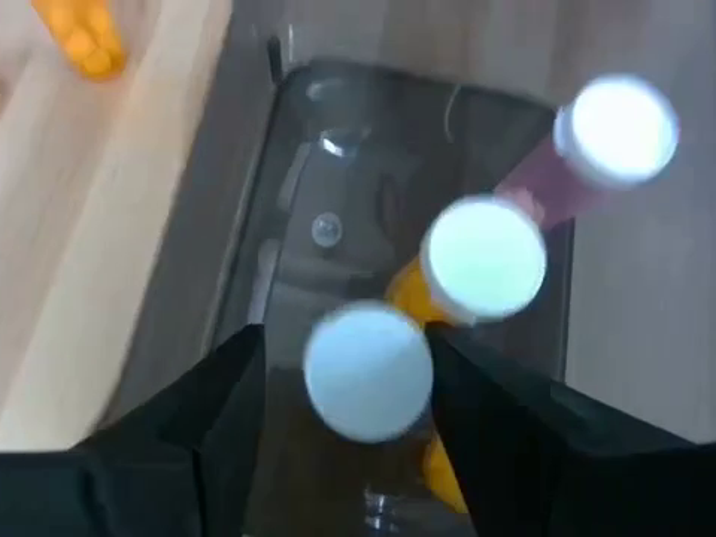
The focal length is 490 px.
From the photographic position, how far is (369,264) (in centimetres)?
17.6

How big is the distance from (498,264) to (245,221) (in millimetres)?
98

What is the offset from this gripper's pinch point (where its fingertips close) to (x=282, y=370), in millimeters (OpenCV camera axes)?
(-25, 17, 52)

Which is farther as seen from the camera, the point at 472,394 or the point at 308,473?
the point at 308,473

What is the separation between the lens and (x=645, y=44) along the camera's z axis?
22.2cm

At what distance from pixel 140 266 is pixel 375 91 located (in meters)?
0.114

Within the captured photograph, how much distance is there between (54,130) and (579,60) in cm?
21.7

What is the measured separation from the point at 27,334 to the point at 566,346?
0.186m

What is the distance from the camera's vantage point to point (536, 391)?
7.6cm

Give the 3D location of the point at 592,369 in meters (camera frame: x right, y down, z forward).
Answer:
(0.081, 0.035, 0.177)

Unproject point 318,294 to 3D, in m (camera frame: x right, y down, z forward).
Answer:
(-0.014, 0.009, 0.171)

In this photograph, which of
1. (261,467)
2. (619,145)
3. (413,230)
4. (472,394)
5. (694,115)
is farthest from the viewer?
(694,115)

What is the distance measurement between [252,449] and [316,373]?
0.019 meters

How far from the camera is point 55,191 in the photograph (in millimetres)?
168

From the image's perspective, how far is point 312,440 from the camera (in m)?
0.157

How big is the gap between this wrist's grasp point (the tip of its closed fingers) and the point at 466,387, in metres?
0.029

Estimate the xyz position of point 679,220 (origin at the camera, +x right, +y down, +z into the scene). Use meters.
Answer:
(0.124, -0.019, 0.199)

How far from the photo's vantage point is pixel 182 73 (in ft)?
0.618

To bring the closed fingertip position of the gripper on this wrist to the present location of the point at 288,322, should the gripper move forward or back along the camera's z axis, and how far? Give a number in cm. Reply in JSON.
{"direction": "forward", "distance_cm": 5.7}

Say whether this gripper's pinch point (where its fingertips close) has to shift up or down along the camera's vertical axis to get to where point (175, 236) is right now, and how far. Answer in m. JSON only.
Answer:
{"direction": "up", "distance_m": 0.029}

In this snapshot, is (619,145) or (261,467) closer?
(619,145)

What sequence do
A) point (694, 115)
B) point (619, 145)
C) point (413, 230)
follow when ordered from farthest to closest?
1. point (694, 115)
2. point (413, 230)
3. point (619, 145)

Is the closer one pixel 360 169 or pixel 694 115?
pixel 360 169

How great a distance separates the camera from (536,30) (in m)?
0.215

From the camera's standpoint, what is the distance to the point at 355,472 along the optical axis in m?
0.156

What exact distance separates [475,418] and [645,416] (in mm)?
122

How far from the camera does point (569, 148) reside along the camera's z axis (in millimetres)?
129
